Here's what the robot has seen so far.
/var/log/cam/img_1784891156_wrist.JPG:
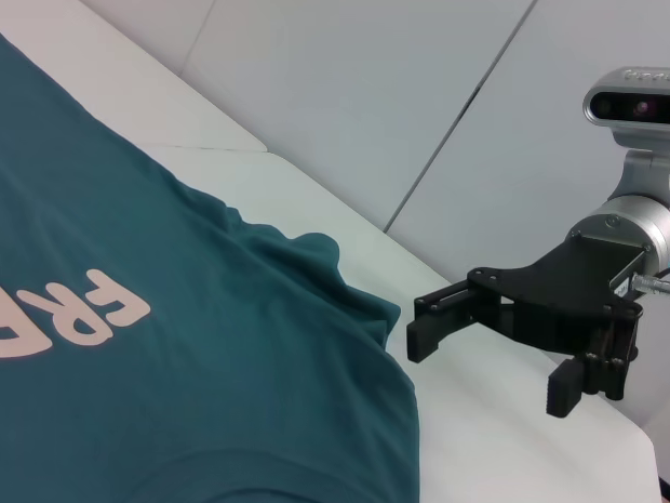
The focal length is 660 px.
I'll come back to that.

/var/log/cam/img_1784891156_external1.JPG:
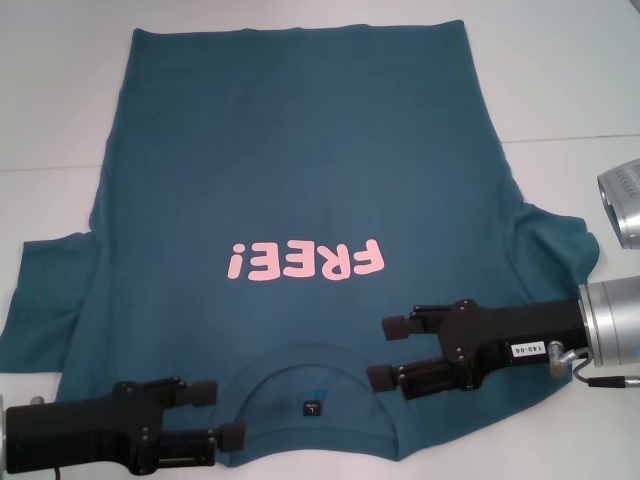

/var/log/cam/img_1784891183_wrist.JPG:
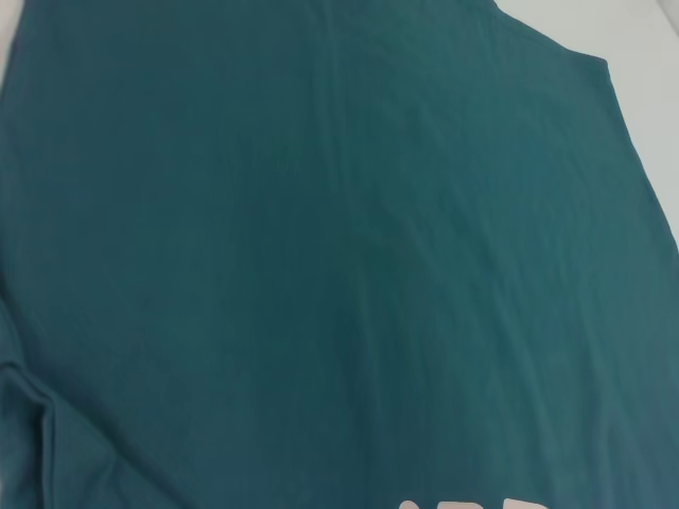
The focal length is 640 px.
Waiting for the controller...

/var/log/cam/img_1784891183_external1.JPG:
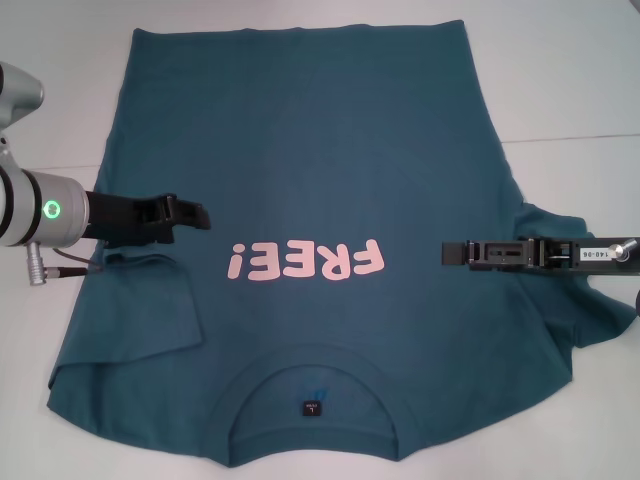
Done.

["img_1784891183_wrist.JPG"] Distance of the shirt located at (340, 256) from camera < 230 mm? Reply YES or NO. NO.
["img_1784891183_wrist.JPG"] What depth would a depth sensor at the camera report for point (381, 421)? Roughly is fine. Roughly 295 mm.
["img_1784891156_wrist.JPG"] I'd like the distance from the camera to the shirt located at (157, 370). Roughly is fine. Roughly 367 mm.
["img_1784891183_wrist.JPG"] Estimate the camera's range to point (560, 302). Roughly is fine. Roughly 421 mm.
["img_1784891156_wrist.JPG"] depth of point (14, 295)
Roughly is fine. Roughly 354 mm.
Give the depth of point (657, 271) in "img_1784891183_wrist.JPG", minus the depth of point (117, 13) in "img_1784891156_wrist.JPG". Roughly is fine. -465 mm.
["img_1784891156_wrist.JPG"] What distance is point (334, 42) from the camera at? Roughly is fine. Roughly 863 mm.
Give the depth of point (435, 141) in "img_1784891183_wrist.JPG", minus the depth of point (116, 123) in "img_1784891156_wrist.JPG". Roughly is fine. -212 mm.
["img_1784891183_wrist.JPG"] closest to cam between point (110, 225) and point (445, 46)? Point (110, 225).
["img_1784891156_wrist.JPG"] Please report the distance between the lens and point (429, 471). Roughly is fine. Roughly 440 mm.
